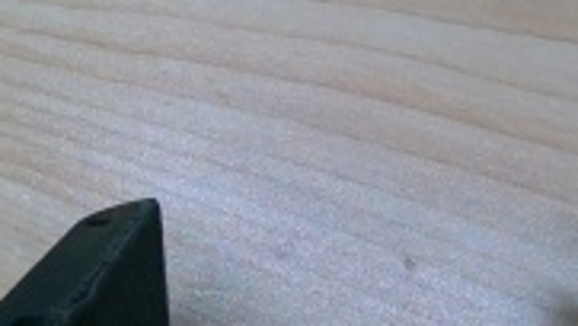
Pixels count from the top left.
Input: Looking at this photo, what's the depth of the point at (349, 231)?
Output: 4.5 in.
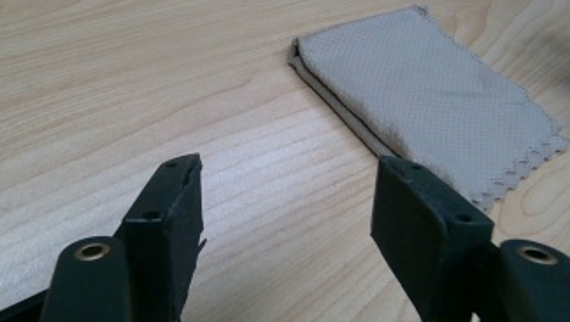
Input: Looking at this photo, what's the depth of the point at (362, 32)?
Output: 9.3 in.
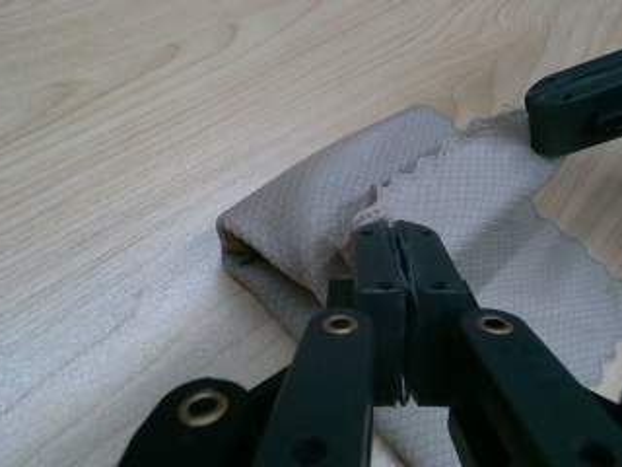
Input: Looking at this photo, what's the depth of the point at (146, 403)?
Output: 4.8 in.
